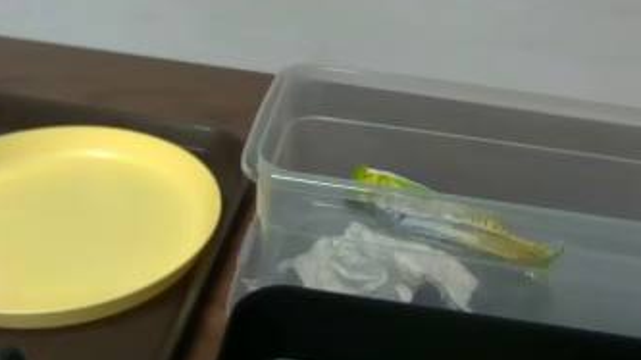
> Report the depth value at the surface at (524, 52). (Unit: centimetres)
Around 57.1 centimeters
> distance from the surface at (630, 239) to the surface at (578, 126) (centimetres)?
Around 10.1 centimeters
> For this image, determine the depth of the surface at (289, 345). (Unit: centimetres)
Around 31.0 centimeters
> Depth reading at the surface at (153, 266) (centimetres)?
Around 35.5 centimeters
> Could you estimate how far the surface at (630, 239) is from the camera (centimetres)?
Around 29.5 centimeters
